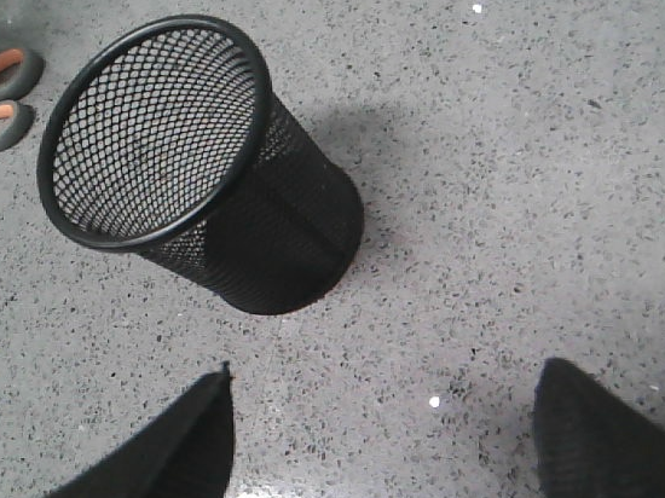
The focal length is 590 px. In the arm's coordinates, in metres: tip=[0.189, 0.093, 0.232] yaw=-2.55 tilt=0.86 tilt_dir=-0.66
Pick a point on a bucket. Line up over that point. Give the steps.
Bucket: at (284, 238)
Spot straight below the gripper: (499, 461)
Offset right in the image ≈ -0.061 m
Offset up in the image ≈ 0.077 m
Image right, in the arm's axes = (cos(yaw), sin(yaw)) = (cos(-2.55), sin(-2.55)) = (-0.830, -0.558)
Image up, in the arm's axes = (-sin(yaw), cos(yaw)) = (0.558, -0.830)
Move = offset right × image right + offset up × image up = -0.061 × (-0.830, -0.558) + 0.077 × (0.558, -0.830) = (0.094, -0.030) m
New position = tip + move = (0.189, 0.093) + (0.094, -0.030) = (0.283, 0.063) m
Distance to move = √(0.094² + (-0.030)²) = 0.099 m
Lined up already (within 0.02 m)? 0.099 ≥ 0.02, so no
